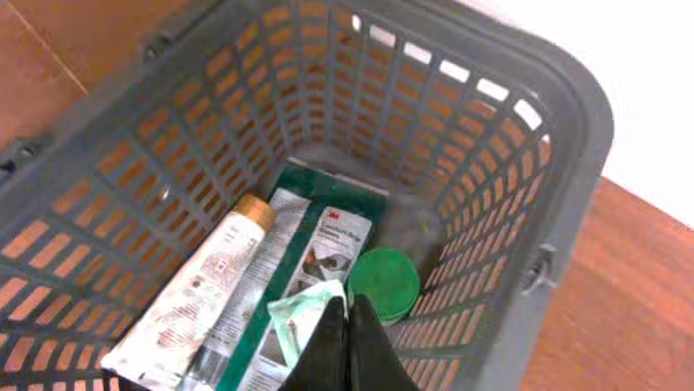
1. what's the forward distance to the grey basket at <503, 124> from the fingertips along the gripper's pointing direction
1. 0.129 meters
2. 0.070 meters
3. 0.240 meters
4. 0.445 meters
3
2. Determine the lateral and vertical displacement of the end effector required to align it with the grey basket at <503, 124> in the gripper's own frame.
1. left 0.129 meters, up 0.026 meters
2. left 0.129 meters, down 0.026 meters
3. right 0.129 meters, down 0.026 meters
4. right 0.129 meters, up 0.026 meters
3
